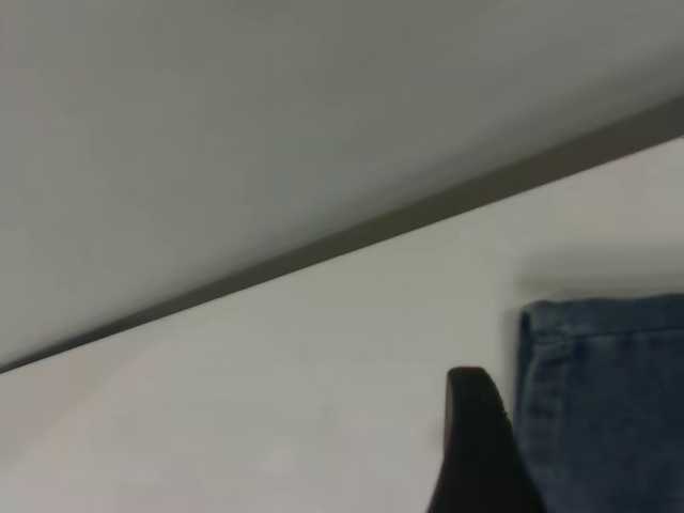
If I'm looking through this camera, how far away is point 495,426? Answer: 101 millimetres
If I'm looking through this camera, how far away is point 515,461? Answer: 94 millimetres
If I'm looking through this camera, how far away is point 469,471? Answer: 89 millimetres
